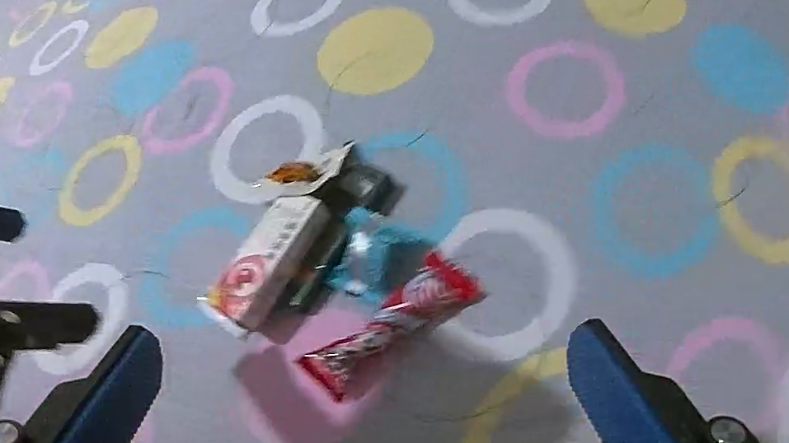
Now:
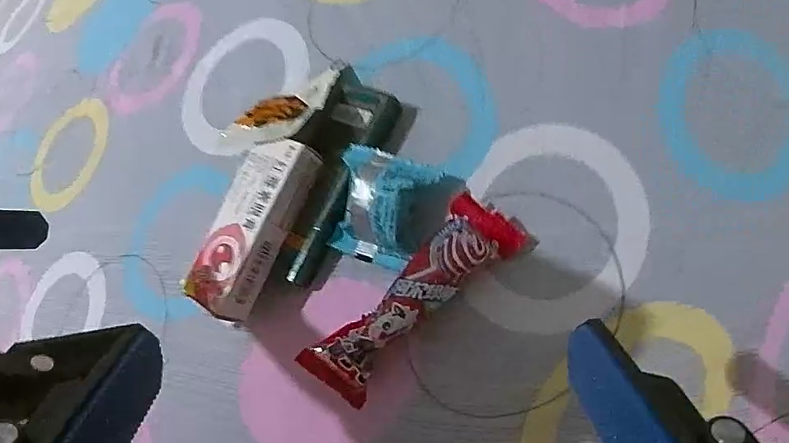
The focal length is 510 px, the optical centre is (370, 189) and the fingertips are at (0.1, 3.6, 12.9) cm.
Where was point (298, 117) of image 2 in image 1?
[315, 180]
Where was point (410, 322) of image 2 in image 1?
[387, 342]
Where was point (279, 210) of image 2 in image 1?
[294, 248]
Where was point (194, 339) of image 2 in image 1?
[204, 345]
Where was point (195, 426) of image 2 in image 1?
[196, 418]
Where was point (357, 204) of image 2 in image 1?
[353, 252]
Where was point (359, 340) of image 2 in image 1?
[347, 350]
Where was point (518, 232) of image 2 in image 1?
[473, 285]
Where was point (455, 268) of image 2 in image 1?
[425, 305]
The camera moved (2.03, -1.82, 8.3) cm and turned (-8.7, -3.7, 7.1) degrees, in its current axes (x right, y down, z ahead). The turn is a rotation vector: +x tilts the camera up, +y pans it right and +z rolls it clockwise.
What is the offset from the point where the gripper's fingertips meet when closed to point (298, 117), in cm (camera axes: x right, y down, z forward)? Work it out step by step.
Match in image 1: (315, 180)
Lens distortion: small
Corrected for the turn = (315, 180) rotated by (8.7, 3.7, -7.1) degrees = (342, 107)
Disparity in x = 342 - 298 = 44 px
Pixels from centre = 342 - 370 = -28 px
Depth = (focal length * move right - pixels from centre * move ahead) / disparity = (510 * 2.03 - (-28) * 8.3) / 44 = (1035.3 - (-232.4)) / 44 = 1267.7 / 44 = 28.8 cm
Right of the camera = (x - centre x) * depth / focal length = (298 - 370) * 28.8 / 510 = -4.1 cm
Down from the camera = (y - centre y) * depth / focal length = (117 - 189) * 28.8 / 510 = -4.1 cm
From the fingertips = (right, down, depth) - fingertips = (-4.1, -4.1, 28.8) - (0.1, 3.6, 12.9) = (-4.2, -7.7, 15.9) cm
Between the fingers? no
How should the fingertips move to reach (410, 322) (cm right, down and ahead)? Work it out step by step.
Match in image 1: (387, 342)
Lens distortion: small
Corrected for the turn = (387, 342) rotated by (8.7, 3.7, -7.1) degrees = (433, 256)
Disparity in y = 256 - 322 = -66 px
Pixels from centre = 256 - 189 = 67 px
Depth = (focal length * move down - pixels from centre * move ahead) / disparity = (510 * (-1.82) - 67 * 8.3) / (-66) = (-928.2 - 556.1) / (-66) = -1484.3 / (-66) = 22.5 cm
Right of the camera: about 1.8 cm
Down from the camera: about 6.0 cm
From the fingertips = (right, down, depth) - fingertips = (1.8, 6.0, 22.5) - (0.1, 3.6, 12.9) = (1.7, 2.4, 9.6) cm
Between the fingers? no
